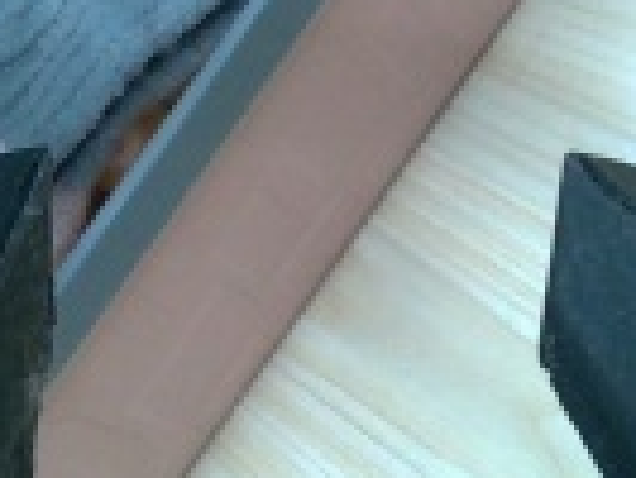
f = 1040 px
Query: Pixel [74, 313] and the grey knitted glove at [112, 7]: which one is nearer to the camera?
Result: It's pixel [74, 313].
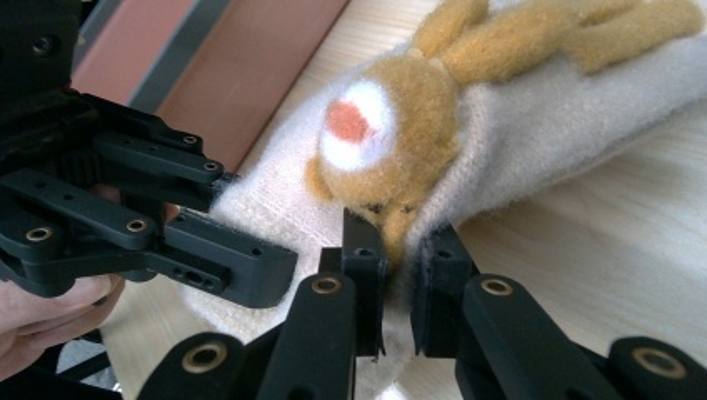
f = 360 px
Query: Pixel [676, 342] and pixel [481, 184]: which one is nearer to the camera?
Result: It's pixel [481, 184].
